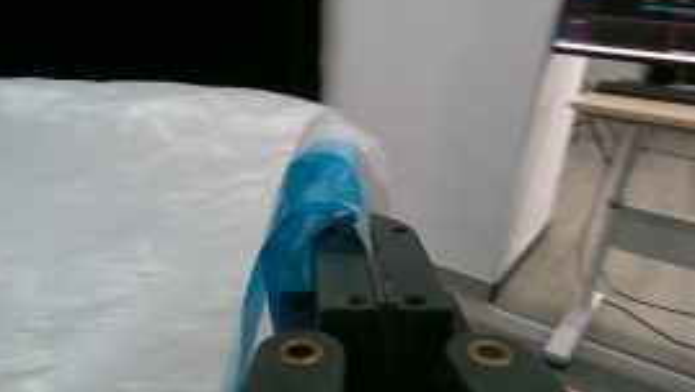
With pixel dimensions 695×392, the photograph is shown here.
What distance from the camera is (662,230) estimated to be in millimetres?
1701

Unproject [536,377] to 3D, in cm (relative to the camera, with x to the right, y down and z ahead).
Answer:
(2.2, 2.1, 6.6)

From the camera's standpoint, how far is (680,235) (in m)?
1.680

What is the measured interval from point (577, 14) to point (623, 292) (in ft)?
3.336

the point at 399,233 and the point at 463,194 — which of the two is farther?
the point at 463,194

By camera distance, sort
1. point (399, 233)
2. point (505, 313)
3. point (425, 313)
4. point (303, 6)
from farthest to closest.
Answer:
point (505, 313), point (303, 6), point (399, 233), point (425, 313)

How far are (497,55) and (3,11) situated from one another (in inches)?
50.84

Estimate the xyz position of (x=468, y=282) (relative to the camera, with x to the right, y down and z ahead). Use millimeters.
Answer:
(408, 294, 1912)

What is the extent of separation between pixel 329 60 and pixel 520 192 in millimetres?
768

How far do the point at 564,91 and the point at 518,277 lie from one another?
66.9cm

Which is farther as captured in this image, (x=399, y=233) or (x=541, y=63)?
(x=541, y=63)

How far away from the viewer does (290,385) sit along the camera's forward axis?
0.062 m

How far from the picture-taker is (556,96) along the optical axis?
1.903 metres

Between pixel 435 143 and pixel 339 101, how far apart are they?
0.358m

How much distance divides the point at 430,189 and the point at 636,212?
2.017ft

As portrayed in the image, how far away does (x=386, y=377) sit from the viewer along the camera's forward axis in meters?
0.078

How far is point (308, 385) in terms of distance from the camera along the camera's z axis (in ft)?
0.205

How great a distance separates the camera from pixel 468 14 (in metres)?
1.714

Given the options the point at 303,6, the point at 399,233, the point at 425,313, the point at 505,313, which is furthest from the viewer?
the point at 505,313

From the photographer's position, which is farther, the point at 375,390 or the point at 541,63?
the point at 541,63

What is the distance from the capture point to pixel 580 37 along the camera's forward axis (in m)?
1.653

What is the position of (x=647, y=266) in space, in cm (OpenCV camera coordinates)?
(118.6, 28.5, 228.7)

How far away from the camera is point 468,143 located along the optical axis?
71.34 inches
